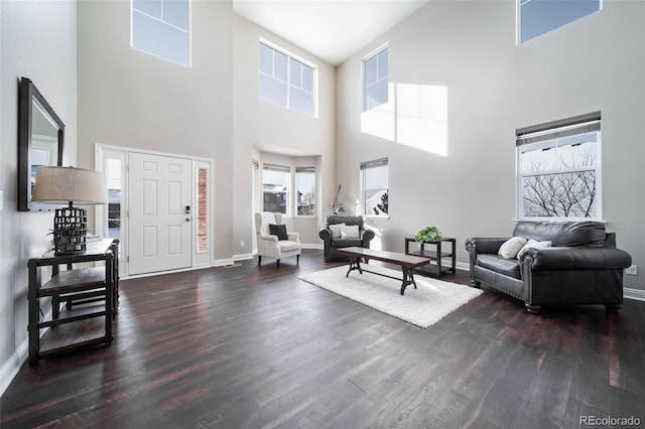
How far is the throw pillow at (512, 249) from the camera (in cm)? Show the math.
Edges: (520, 236), (504, 258)
Actual span ~ 32.6 cm
Span in the image = sqrt((520 - 504)**2 + (258 - 236)**2) = 27 px
Focal length ~ 260 px
Distance from the camera = focal length * actual span / span in the image = 260 * 32.6 / 27 = 313.9 cm
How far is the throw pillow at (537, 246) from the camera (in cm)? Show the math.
Edges: (516, 257), (552, 242)
Actual span ~ 44.1 cm
Span in the image = sqrt((552 - 516)**2 + (257 - 242)**2) = 39 px
Distance from the camera = focal length * actual span / span in the image = 260 * 44.1 / 39 = 294.0 cm
